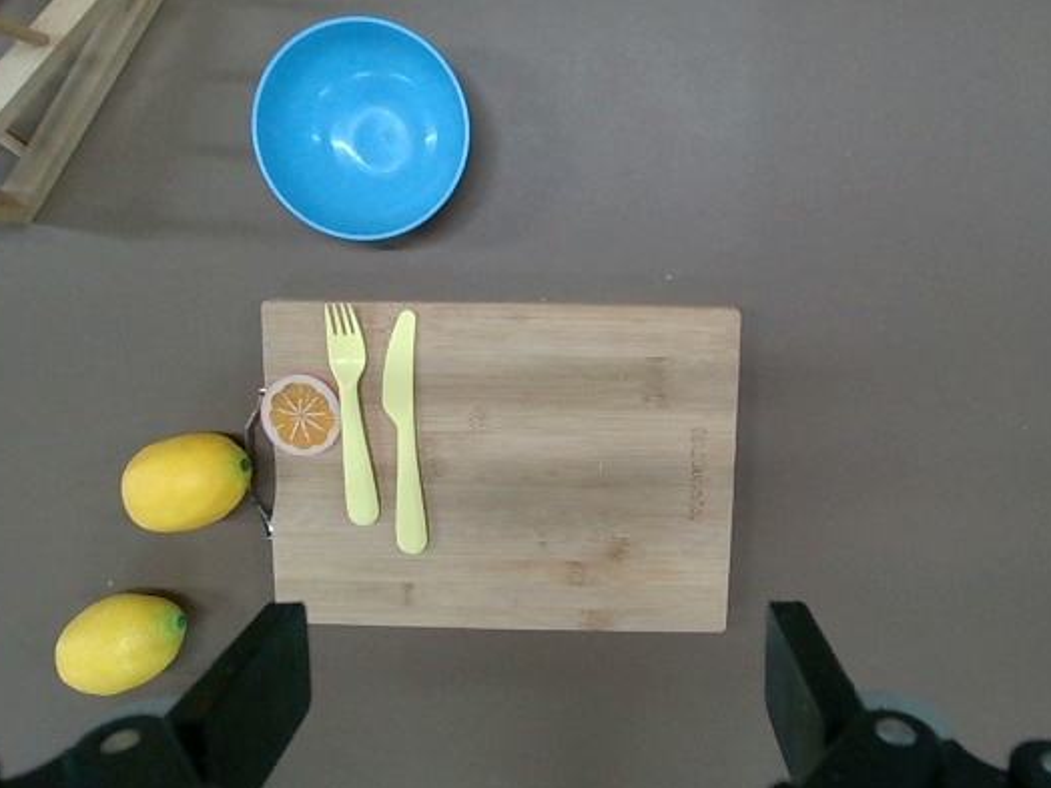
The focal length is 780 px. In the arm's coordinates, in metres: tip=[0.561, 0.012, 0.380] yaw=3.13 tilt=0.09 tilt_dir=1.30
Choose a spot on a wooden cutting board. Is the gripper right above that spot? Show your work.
Wooden cutting board: at (578, 426)
Spot straight below the gripper: (585, 322)
Gap right in the picture ≈ -0.006 m
Gap up in the picture ≈ -0.073 m
Picture right, in the arm's axes = (cos(yaw), sin(yaw)) = (cos(3.13), sin(3.13)) = (-1.000, 0.012)
Picture up, in the arm's axes = (-sin(yaw), cos(yaw)) = (-0.012, -1.000)
Move = gap right · picture right + gap up · picture up = -0.006 · (-1.000, 0.012) + (-0.073) · (-0.012, -1.000) = (0.007, 0.073) m
Target = tip + move = (0.561, 0.012) + (0.007, 0.073) = (0.568, 0.085) m
Length of the move = √(0.007² + 0.073²) = 0.073 m
Lined up (within 0.02 m)? 0.073 ≥ 0.02, so no
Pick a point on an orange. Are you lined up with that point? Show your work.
Orange: at (297, 408)
Spot straight below the gripper: (585, 322)
Gap right in the picture ≈ -0.201 m
Gap up in the picture ≈ -0.055 m
Picture right, in the arm's axes = (cos(yaw), sin(yaw)) = (cos(3.13), sin(3.13)) = (-1.000, 0.012)
Picture up, in the arm's axes = (-sin(yaw), cos(yaw)) = (-0.012, -1.000)
Move = gap right · picture right + gap up · picture up = -0.201 · (-1.000, 0.012) + (-0.055) · (-0.012, -1.000) = (0.202, 0.053) m
Target = tip + move = (0.561, 0.012) + (0.202, 0.053) = (0.763, 0.065) m
Length of the move = √(0.202² + 0.053²) = 0.209 m
Lined up (within 0.02 m)? 0.209 ≥ 0.02, so no
